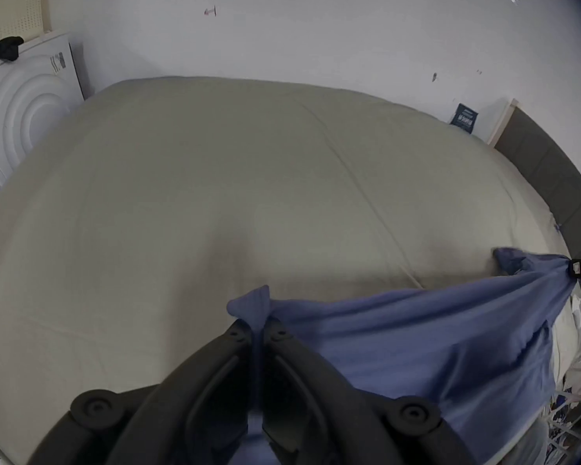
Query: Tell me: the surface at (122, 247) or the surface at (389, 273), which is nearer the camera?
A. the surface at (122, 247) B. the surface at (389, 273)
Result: A.
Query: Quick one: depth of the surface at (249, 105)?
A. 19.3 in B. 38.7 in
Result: A.
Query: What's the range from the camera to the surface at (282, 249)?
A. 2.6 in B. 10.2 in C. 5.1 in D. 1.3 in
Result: B.
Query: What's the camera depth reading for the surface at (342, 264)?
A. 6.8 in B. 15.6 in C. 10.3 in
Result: C.
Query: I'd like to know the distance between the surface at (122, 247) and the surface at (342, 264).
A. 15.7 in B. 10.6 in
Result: B.
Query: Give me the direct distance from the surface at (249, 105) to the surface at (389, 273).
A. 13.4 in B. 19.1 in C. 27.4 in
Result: B.
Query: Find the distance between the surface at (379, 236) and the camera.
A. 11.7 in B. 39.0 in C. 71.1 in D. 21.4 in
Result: A.
